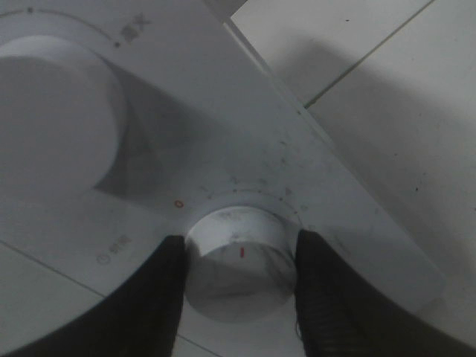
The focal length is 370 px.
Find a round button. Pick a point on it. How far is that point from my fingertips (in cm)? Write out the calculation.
Where the fingertips would meet: pixel (238, 261), depth ≈ 12.0 cm
Round button: pixel (63, 107), depth ≈ 8.4 cm
Forward = object depth − fingertip depth = 8.4 − 12.0 = -3.6 cm
Right of the fingertips ≈ -3.9 cm
Down from the fingertips ≈ -4.4 cm
Straight-line distance = √(forward² + right² + down²) = √((-3.6)² + (-3.9)² + (-4.4)²) = 6.9 cm
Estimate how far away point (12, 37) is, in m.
0.091
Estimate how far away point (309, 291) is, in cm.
10.2
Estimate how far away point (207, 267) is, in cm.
11.2
